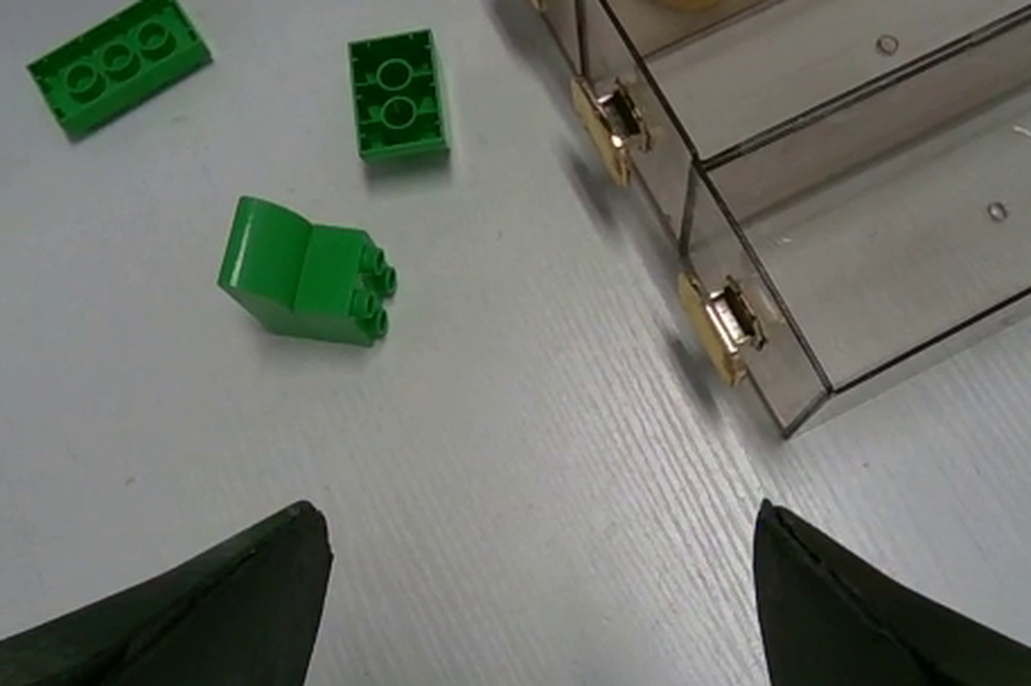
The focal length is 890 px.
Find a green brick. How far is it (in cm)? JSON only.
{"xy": [147, 48], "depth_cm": 34.2}
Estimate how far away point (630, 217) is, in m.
0.328
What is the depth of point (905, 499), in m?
0.300
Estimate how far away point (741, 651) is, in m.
0.291
